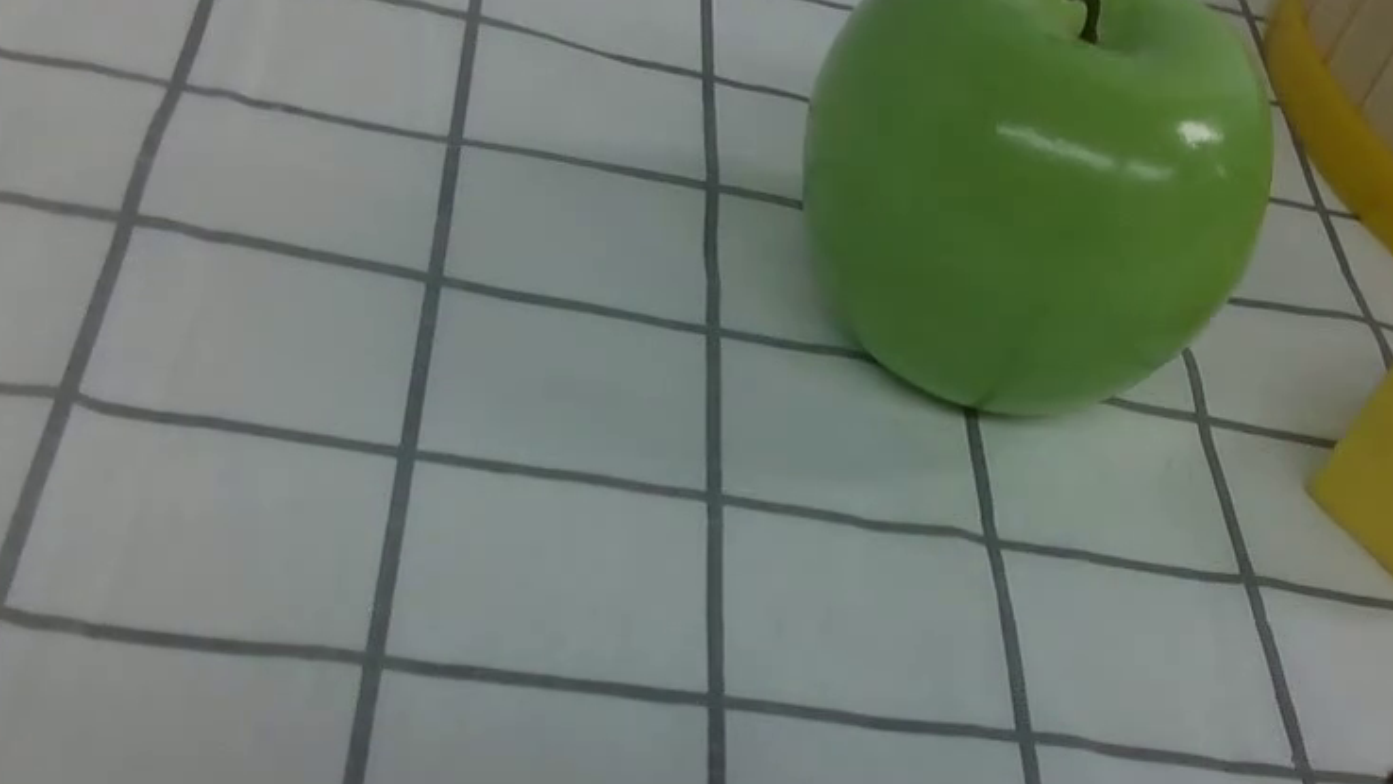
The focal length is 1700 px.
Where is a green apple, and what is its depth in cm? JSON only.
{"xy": [1039, 112], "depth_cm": 26.3}
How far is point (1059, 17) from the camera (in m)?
0.27
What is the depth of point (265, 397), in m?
0.26
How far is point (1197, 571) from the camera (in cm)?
29.4
